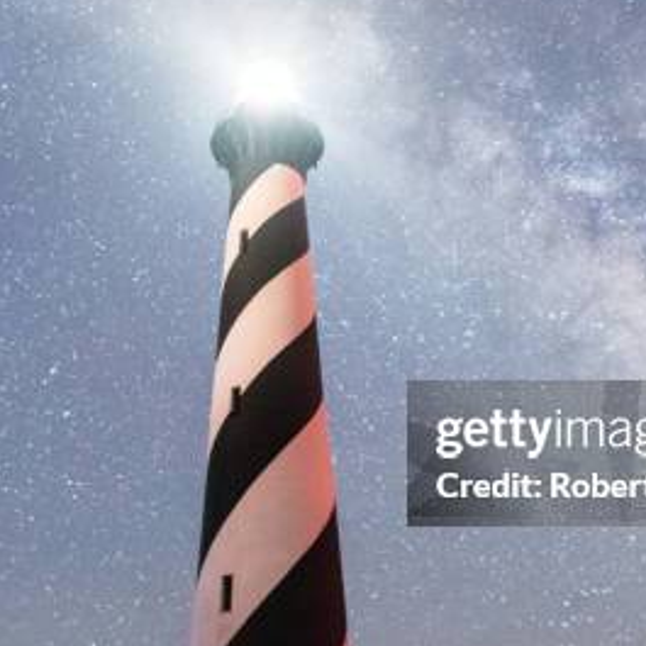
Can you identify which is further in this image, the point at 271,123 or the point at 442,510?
the point at 271,123

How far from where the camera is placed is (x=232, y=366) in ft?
104

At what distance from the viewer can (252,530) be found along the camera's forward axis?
96.6 feet

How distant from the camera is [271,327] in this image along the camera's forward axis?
31757 millimetres

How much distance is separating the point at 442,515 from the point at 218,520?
18.3ft

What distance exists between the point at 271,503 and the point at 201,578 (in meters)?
2.66

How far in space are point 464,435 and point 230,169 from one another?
34.9 ft

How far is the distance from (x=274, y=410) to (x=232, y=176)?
24.9ft

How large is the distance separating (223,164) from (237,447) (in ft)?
30.2

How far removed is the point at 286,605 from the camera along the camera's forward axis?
28702mm

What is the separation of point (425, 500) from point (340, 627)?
147 inches

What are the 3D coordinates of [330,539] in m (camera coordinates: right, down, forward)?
(0.15, 5.24, 30.24)

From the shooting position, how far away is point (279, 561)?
2906cm

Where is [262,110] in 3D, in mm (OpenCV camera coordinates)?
(-1758, -6057, 34439)

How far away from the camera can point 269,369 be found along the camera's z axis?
102 feet

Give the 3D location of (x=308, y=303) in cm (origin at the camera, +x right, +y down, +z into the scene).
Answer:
(-41, -52, 3258)

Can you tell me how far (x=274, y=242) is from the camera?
3285 centimetres

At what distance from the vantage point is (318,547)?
29753 mm

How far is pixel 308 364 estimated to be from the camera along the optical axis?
105ft
